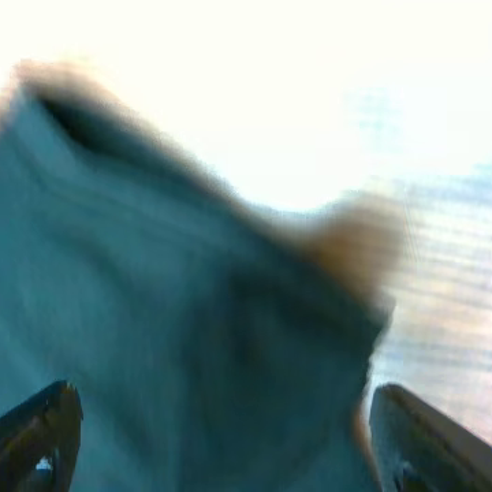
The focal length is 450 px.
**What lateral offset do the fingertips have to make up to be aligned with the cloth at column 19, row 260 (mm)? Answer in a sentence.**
Relative to the jaws, the side-to-side position of the cloth at column 19, row 260 is 82mm left.

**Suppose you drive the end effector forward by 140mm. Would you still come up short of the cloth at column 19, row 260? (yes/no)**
No

